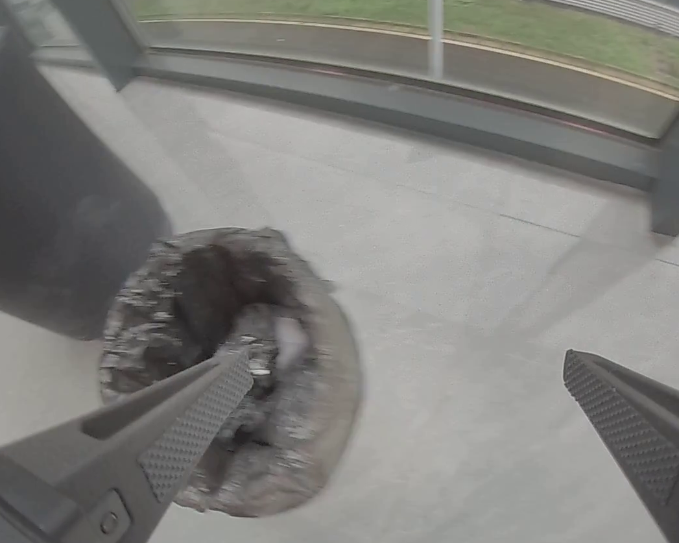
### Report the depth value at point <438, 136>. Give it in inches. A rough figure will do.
About 21 inches

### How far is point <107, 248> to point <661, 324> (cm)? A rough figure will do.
About 81 centimetres

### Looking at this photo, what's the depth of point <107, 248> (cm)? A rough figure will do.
About 45 centimetres

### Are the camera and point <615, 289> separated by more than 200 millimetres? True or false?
True

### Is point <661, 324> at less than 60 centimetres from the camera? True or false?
True

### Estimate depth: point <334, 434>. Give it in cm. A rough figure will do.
About 24 centimetres

